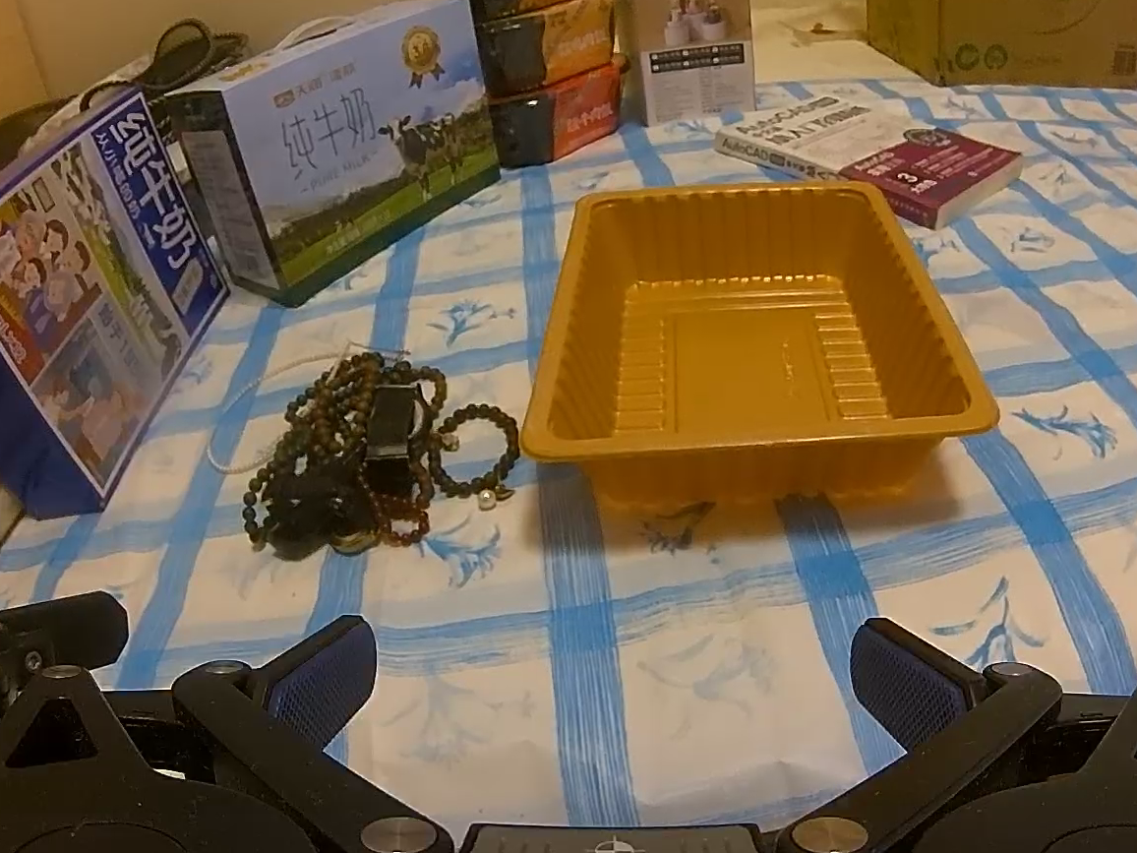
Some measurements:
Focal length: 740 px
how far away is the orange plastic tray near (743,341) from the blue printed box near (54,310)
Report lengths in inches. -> approx. 18.6 inches
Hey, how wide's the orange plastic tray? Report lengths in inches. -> approx. 8.4 inches
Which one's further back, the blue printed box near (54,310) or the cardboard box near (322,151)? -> the cardboard box
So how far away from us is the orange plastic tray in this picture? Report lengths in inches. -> approx. 18.2 inches
